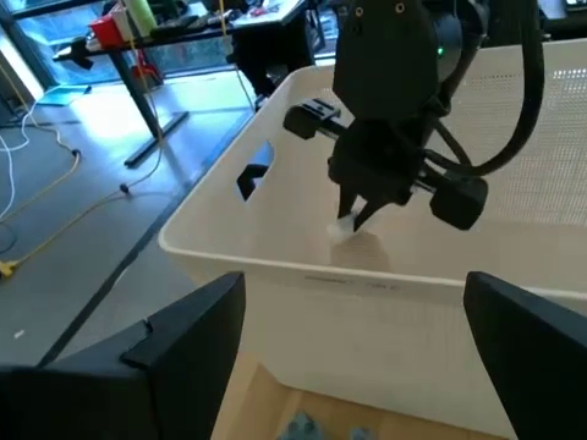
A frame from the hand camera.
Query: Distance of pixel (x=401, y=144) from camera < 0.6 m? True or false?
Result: true
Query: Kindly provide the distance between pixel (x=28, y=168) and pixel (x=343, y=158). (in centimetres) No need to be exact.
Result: 356
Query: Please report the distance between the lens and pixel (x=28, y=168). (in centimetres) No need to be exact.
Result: 315
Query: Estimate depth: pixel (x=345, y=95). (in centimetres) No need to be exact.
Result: 27
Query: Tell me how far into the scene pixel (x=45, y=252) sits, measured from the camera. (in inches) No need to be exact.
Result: 88
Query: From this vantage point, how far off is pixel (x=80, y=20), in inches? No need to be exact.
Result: 149
